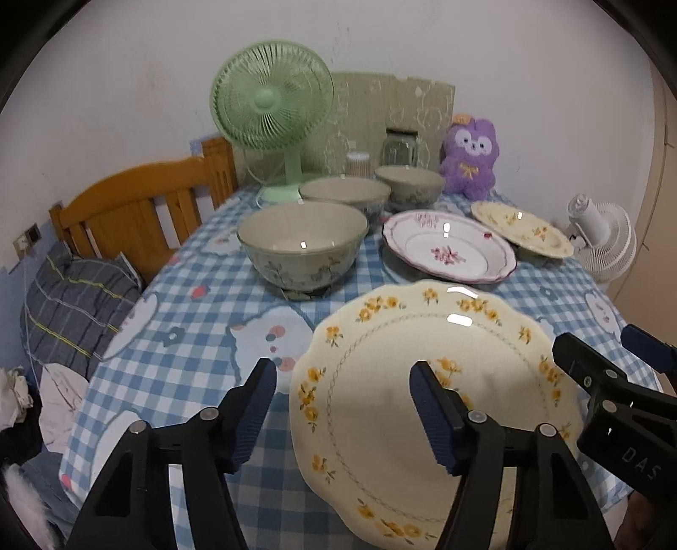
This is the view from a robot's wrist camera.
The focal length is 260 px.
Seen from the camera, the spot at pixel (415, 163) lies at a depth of 516 mm.
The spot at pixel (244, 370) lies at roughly 198 mm from the camera.
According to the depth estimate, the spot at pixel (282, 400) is 179 mm from the camera.
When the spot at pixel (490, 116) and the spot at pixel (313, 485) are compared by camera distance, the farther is the spot at pixel (490, 116).
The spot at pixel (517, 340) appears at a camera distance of 187 mm.
